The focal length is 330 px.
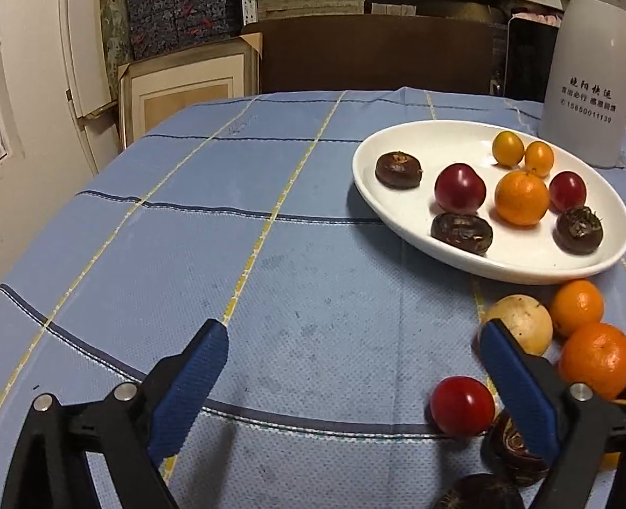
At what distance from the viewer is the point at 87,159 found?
109.0 cm

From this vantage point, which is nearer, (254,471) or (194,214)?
(254,471)

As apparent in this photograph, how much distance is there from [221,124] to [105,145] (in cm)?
106.5

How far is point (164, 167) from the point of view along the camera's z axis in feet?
1.259

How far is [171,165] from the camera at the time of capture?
0.385 meters

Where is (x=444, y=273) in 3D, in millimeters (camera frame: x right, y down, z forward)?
(89, 14, 214)

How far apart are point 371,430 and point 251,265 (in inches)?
5.61

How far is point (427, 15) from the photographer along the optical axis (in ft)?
2.984

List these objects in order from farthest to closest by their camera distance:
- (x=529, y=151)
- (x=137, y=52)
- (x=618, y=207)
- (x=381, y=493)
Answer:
(x=137, y=52) > (x=529, y=151) > (x=618, y=207) > (x=381, y=493)

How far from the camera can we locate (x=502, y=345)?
91 mm

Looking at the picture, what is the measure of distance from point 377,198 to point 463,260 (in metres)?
0.102

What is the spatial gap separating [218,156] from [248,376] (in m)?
0.299

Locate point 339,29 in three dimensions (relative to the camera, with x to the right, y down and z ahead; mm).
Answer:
(69, -769, 947)

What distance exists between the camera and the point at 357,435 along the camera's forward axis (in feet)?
0.467

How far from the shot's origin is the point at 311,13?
0.962 meters

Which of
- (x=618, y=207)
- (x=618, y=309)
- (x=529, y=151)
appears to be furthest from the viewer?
(x=529, y=151)

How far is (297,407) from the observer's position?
0.515ft

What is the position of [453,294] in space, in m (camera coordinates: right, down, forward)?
(0.090, 0.027, 0.200)

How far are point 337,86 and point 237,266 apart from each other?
1023 millimetres

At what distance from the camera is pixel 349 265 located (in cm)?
23.0

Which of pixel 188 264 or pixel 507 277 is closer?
pixel 507 277

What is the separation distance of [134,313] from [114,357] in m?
0.038

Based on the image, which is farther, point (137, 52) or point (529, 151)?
point (137, 52)
